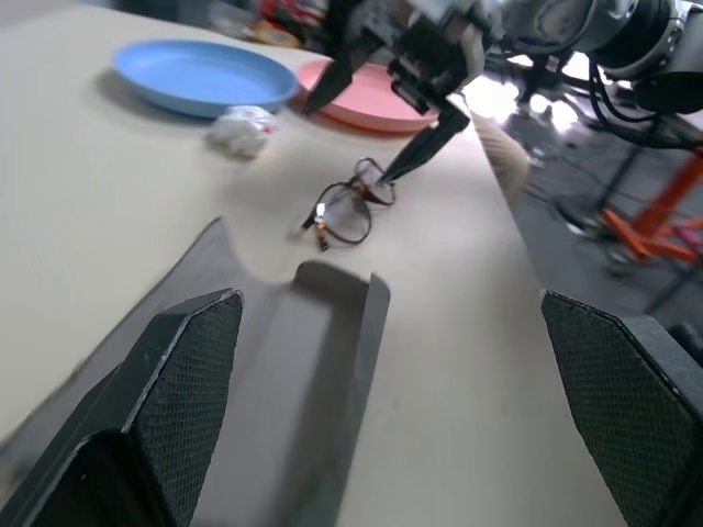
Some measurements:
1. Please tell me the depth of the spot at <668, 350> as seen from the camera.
0.068 m
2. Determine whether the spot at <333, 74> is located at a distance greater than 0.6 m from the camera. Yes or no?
no
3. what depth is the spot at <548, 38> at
0.311 m
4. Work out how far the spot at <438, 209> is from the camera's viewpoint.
0.388 m
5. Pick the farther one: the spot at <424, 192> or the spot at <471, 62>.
the spot at <424, 192>
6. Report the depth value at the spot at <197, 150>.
0.382 m
